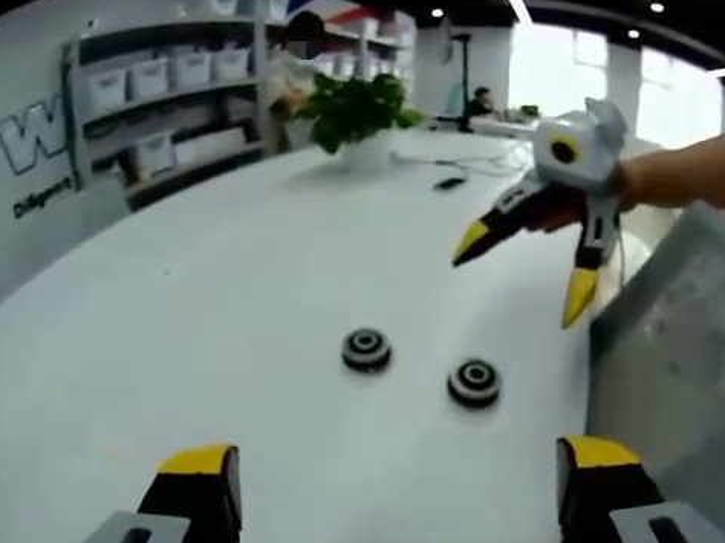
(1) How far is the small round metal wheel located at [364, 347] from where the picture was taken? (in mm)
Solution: Approx. 276 mm.
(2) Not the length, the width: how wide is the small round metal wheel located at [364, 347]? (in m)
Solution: Approx. 0.041 m.
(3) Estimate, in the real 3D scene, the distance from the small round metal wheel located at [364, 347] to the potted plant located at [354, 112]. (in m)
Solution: Approx. 0.718 m.
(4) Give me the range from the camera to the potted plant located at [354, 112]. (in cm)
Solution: Approx. 75.6 cm.
